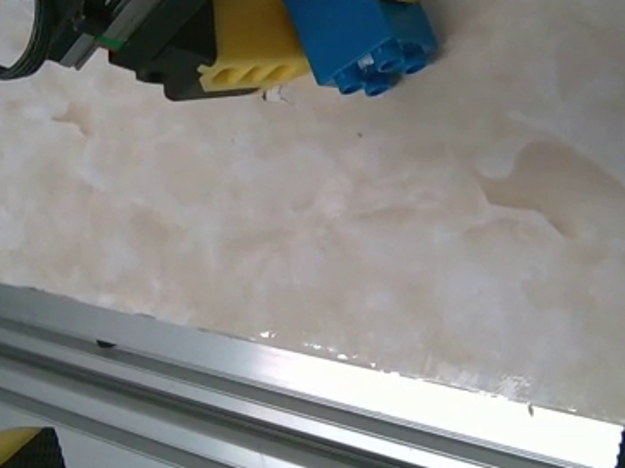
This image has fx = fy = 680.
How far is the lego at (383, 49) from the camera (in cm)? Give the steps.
True span: about 4.6 cm
Opposite edges: (298, 35), (432, 57)
Span in pixels = sqrt((432 - 298)^2 + (57 - 35)^2) = 136 px
Distance = focal length * true span / span in pixels = 680 * 4.6 / 136 = 23.0 cm
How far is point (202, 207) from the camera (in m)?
0.283
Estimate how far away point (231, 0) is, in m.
0.213
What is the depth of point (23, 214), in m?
0.331
